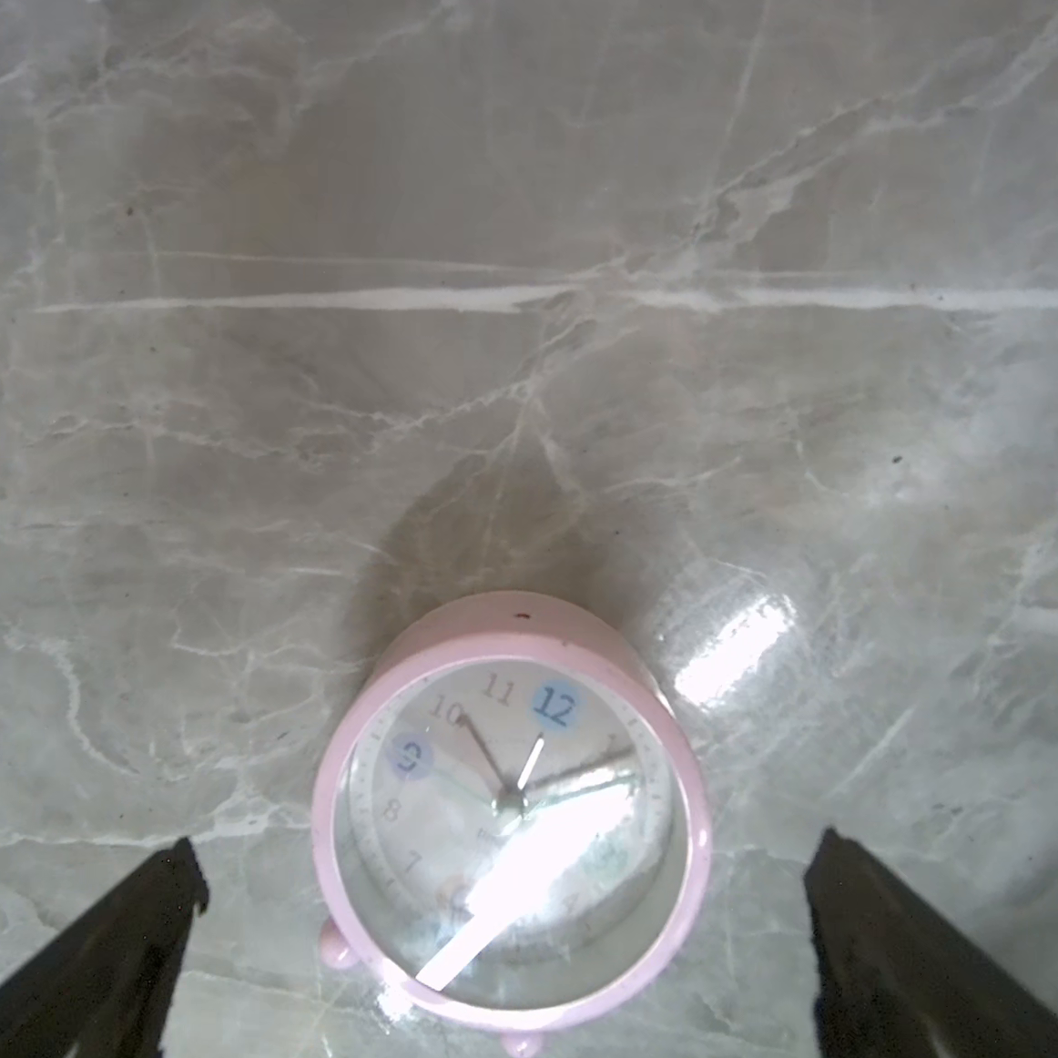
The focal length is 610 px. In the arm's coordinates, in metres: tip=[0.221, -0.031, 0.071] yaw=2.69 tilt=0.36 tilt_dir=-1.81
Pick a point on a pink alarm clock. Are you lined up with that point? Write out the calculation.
Pink alarm clock: pixel (507, 807)
Spot straight below the gripper: (507, 750)
Gap right in the picture ~ -0.001 m
Gap up in the picture ~ -0.013 m
Picture right, in the arm's axes = (cos(yaw), sin(yaw)) = (cos(2.69), sin(2.69)) = (-0.900, 0.436)
Picture up, in the arm's axes = (-sin(yaw), cos(yaw)) = (-0.436, -0.900)
Move = gap right * picture right + gap up * picture up = -0.001 * (-0.900, 0.436) + (-0.013) * (-0.436, -0.900) = (0.007, 0.011) m
Goal = tip + move = (0.221, -0.031) + (0.007, 0.011) = (0.228, -0.020) m
Distance to move = sqrt(0.007**2 + 0.011**2) = 0.013 m
Lined up (within 0.02 m)? 0.013 < 0.02, so yes
